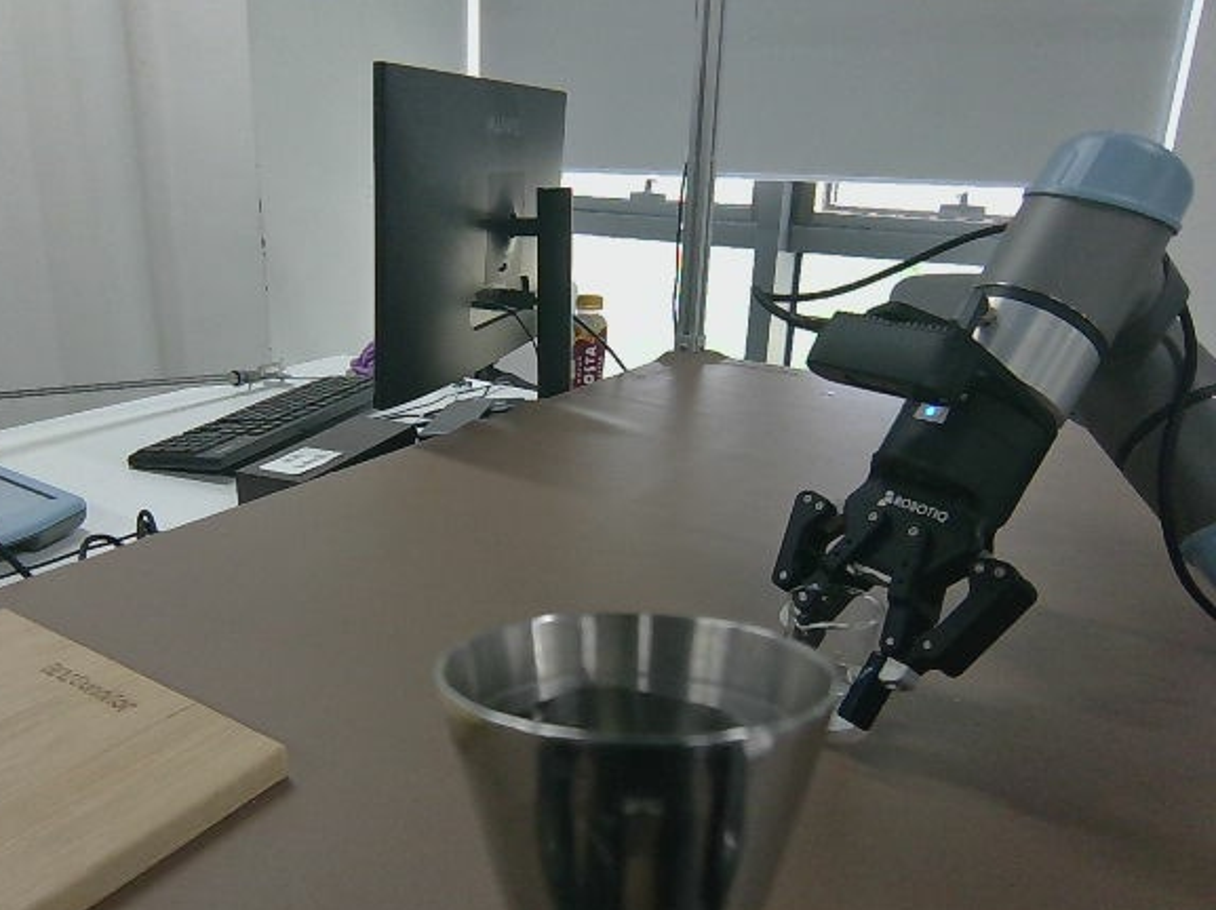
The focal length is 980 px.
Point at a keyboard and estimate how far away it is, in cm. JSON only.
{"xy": [262, 428], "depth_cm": 125.6}
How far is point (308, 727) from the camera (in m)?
0.502
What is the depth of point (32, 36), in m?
2.399
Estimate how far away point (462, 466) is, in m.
0.901
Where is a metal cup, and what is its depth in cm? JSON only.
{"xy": [637, 750], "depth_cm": 9.8}
